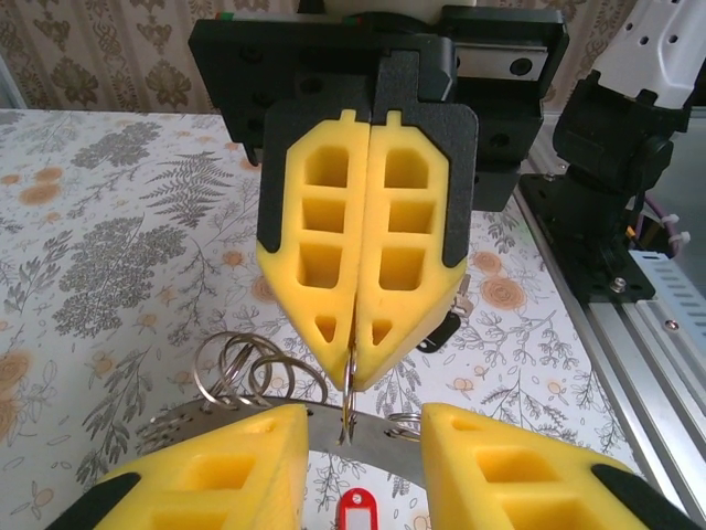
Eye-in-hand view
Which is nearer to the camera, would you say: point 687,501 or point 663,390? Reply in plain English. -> Should be point 687,501.
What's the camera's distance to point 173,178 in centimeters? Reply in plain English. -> Roughly 50.3 cm.
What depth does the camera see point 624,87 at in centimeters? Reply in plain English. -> Estimated at 33.2 cm.
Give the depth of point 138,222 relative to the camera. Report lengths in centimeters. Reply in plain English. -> Approximately 44.0 cm.
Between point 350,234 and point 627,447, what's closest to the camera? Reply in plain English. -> Point 350,234, by the look of it.
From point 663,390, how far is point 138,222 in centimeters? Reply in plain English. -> I'd say 48.9 cm.
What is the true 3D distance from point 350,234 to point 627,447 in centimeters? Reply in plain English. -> Looks like 28.7 cm.
